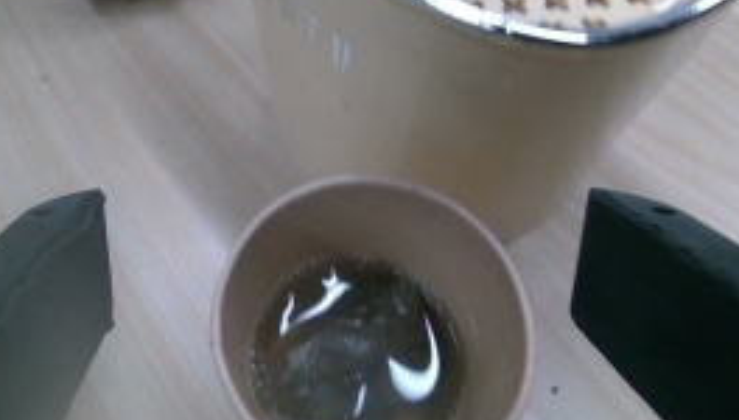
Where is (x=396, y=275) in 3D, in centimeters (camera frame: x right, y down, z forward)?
(0.7, 2.0, 18.9)

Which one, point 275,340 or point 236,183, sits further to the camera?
point 236,183

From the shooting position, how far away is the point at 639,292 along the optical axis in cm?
9.1

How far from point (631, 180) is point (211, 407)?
0.625 ft

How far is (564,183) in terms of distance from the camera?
0.688ft

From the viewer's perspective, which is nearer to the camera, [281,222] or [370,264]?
[281,222]

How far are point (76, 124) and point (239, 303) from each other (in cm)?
14.8

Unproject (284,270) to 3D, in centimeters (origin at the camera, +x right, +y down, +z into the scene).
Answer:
(-2.5, 1.8, 17.8)

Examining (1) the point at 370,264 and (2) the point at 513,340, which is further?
(1) the point at 370,264

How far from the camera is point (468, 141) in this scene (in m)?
0.166

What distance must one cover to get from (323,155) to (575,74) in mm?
102

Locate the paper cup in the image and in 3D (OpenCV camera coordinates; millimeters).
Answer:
(373,334), at (1, 36, 180)

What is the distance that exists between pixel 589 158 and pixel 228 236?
13.2 centimetres

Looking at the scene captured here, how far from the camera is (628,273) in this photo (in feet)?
0.304

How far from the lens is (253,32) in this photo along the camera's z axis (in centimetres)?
28.7

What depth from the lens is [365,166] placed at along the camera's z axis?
0.199 metres

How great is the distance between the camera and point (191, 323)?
0.218 metres

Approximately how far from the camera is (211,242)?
9.22 inches
